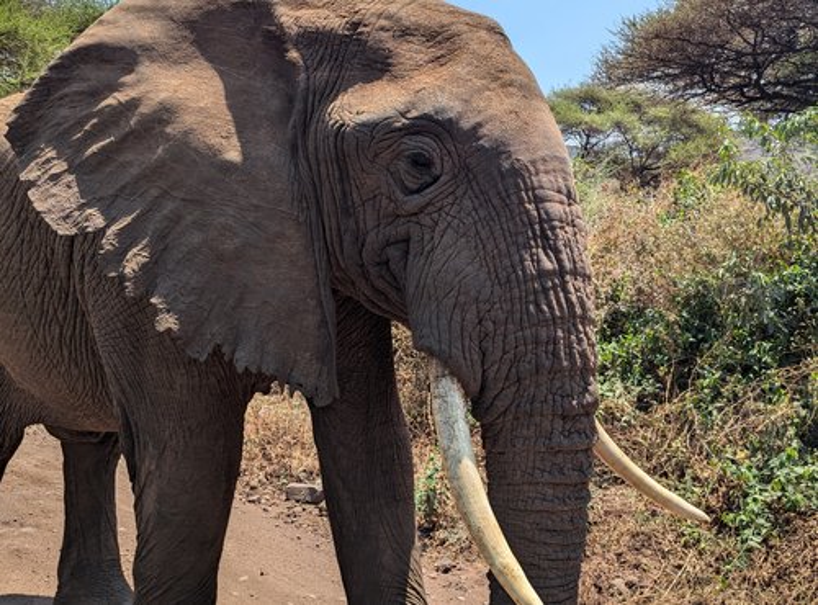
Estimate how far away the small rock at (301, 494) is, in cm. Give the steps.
Edges: (283, 491), (323, 494)
True size ≈ 22.3 cm
Size in pixels = √((323 - 283)² + (494 - 491)²) = 40 px
Focal length ≈ 1140 px
Depth = focal length · true size / size in pixels = 1140 · 22.3 / 40 = 635.5 cm
